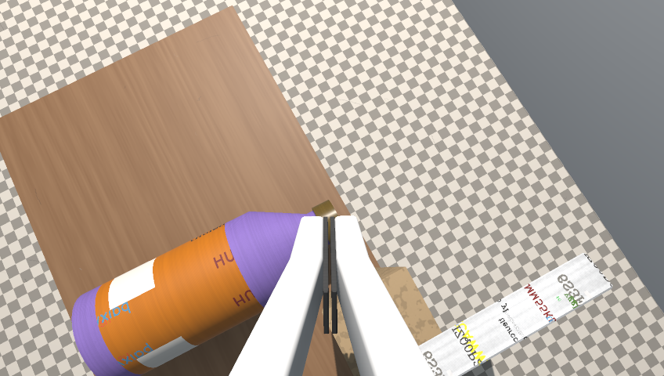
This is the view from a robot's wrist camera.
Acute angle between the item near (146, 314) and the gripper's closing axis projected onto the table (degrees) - 26 degrees
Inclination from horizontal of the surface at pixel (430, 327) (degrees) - 0 degrees
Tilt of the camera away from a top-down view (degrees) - 11 degrees
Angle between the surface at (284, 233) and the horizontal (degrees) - 32 degrees
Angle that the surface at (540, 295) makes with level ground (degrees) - 17 degrees
